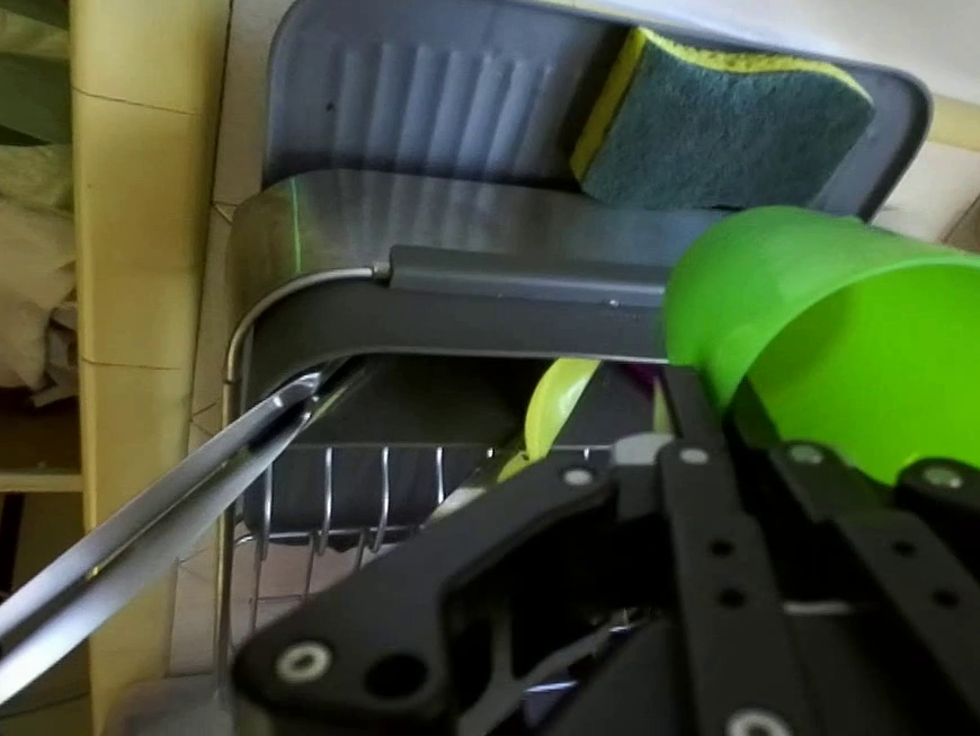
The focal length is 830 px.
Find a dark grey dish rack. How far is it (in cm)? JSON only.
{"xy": [518, 312], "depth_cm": 29.8}
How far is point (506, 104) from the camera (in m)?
0.338
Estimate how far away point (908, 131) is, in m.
0.399
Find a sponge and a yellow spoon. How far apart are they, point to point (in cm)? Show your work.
Sponge: at (727, 127), depth ≈ 34.5 cm
Yellow spoon: at (558, 404), depth ≈ 30.4 cm
Difference across the image ≈ 13.3 cm
Depth difference = 34.5 - 30.4 = 4.1 cm
Distance = sqrt(difference across the image^2 + depth difference^2) = sqrt(13.3^2 + 4.1^2) = 13.9 cm
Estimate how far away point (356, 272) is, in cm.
28.6
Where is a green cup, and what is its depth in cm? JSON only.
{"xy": [924, 364], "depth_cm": 19.2}
